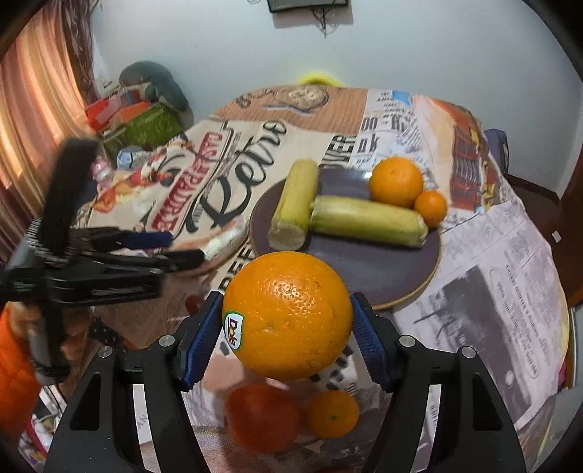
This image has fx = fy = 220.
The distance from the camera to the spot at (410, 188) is 19.8 cm.
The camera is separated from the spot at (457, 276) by 16.8 cm.
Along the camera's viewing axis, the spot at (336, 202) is 20.3 cm out.
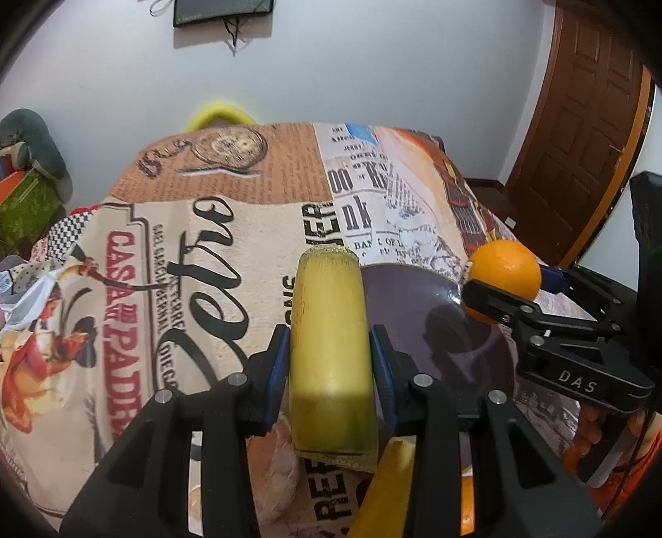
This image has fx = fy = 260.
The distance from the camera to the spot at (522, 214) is 159.9 cm.
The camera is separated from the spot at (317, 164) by 38.0 cm.
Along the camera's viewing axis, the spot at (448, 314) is 21.7 cm out.
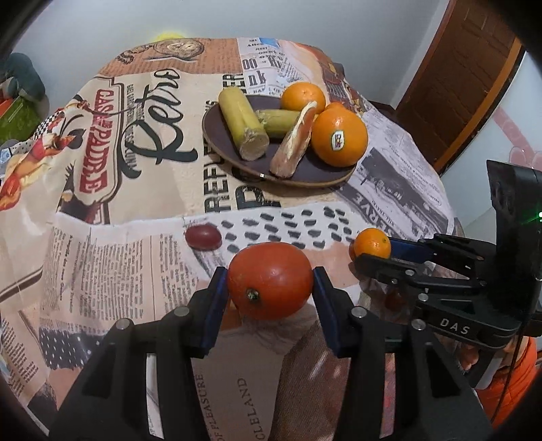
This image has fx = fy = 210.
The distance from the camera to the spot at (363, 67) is 129.0 cm.
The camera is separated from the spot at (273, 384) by 10.4 cm.
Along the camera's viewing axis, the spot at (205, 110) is 26.0 cm out.
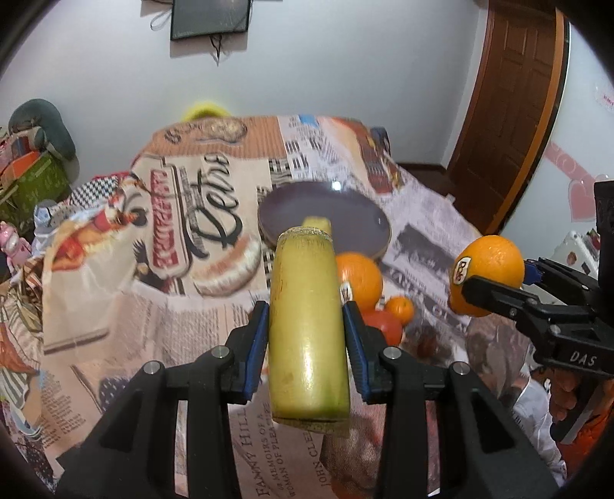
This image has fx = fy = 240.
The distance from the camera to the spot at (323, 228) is 23.4 cm.
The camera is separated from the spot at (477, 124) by 144.5 cm.
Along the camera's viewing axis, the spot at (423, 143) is 176.7 cm out.
